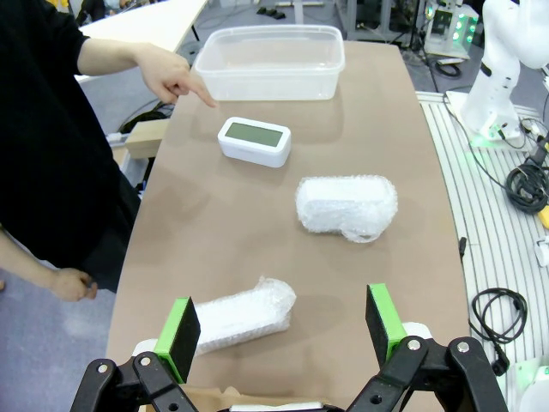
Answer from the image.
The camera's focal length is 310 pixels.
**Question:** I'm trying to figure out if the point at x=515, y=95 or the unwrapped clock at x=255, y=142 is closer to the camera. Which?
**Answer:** The unwrapped clock at x=255, y=142.

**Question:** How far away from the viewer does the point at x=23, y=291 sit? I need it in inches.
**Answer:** Approximately 60.0 inches.

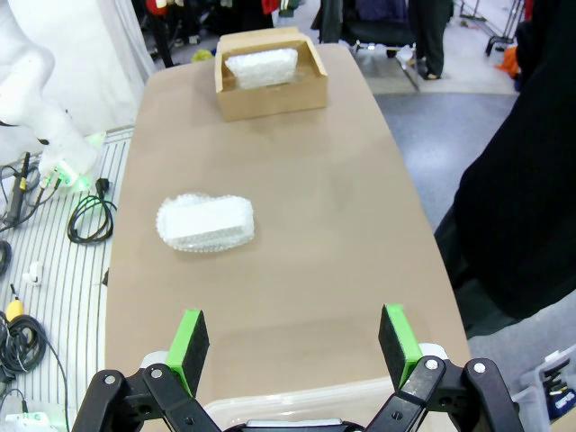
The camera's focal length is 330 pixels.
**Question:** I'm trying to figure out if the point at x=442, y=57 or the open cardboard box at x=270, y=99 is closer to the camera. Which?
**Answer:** The open cardboard box at x=270, y=99.

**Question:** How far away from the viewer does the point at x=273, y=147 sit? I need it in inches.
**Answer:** Approximately 26.6 inches.

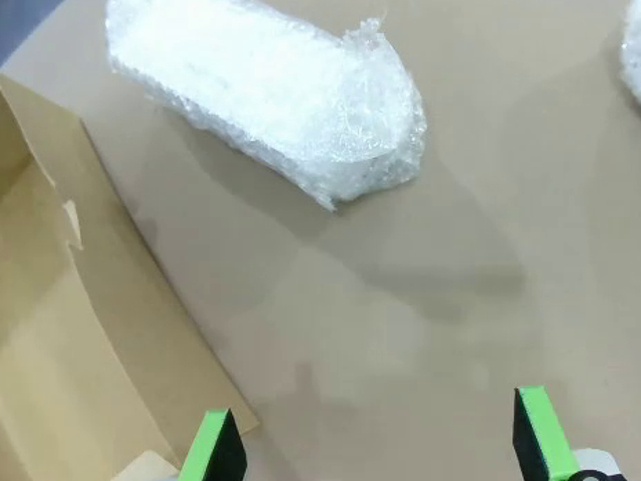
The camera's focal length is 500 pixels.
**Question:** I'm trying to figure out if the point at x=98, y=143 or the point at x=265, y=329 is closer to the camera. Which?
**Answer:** The point at x=265, y=329.

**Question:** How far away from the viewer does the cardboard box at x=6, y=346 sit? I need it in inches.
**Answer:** Approximately 12.0 inches.

